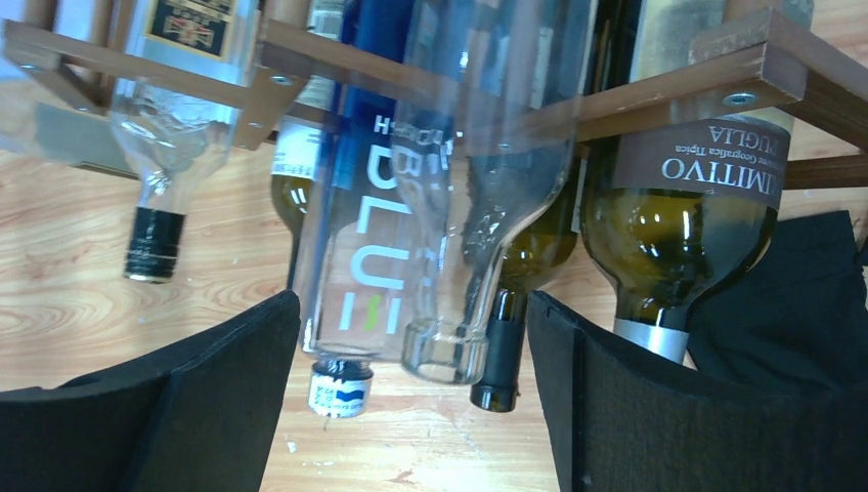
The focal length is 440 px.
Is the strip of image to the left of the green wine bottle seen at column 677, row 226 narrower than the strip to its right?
no
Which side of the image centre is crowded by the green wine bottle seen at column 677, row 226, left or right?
right
